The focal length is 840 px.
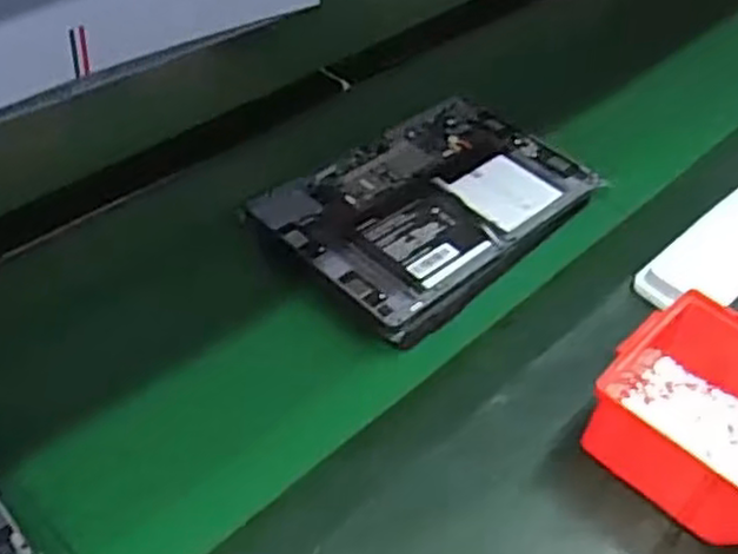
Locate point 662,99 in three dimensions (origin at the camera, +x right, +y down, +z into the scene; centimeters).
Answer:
(32.8, -19.8, 92.6)

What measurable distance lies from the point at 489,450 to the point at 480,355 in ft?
0.26

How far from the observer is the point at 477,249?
0.64 meters

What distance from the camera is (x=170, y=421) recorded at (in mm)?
547

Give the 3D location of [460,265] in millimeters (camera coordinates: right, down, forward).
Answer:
(69, -8, 628)

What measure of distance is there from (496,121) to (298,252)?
260mm

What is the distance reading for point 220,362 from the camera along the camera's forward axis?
0.58 m

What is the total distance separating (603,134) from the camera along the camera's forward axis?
861mm

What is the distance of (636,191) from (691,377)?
0.784 ft

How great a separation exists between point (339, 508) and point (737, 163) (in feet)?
1.67

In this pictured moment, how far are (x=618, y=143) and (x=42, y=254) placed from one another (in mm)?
553

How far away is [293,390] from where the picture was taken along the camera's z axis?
57.2 centimetres

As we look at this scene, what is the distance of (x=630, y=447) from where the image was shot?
0.50 metres

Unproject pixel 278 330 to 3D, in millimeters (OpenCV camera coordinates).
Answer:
(-65, 38, 600)

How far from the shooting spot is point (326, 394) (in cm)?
57.1

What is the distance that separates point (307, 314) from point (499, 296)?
14.8 centimetres

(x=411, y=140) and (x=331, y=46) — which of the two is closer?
(x=411, y=140)

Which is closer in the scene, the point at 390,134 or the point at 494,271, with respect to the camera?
the point at 494,271

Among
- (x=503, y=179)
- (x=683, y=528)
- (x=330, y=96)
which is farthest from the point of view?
(x=330, y=96)

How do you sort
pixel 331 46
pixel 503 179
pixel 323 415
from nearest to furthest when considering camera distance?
pixel 323 415 < pixel 503 179 < pixel 331 46

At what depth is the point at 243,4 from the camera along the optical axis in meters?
0.69

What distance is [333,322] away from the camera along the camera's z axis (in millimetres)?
604

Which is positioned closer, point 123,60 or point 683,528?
point 683,528
